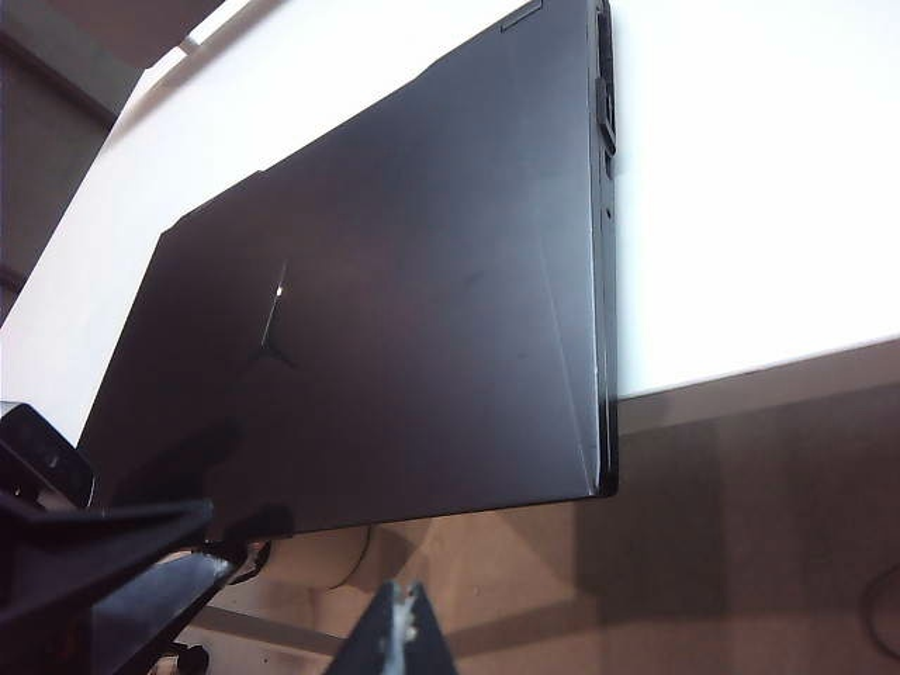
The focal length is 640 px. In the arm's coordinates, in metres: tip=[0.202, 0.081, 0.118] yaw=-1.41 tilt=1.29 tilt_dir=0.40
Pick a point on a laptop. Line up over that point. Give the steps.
Laptop: at (367, 338)
Where the gripper would land: (644, 672)
Gap right in the image ≈ -0.100 m
Gap up in the image ≈ 0.135 m
Image right, in the arm's axes = (cos(yaw), sin(yaw)) = (cos(-1.41), sin(-1.41)) = (0.160, -0.987)
Image up, in the arm's axes = (-sin(yaw), cos(yaw)) = (0.987, 0.160)
Move = gap right · image right + gap up · image up = -0.100 · (0.160, -0.987) + 0.135 · (0.987, 0.160) = (0.117, 0.120) m
New position = tip + move = (0.202, 0.081) + (0.117, 0.120) = (0.319, 0.201) m
Distance to move = √(0.117² + 0.120²) = 0.168 m
Lined up to begin with (within 0.02 m)? 0.168 ≥ 0.02, so no
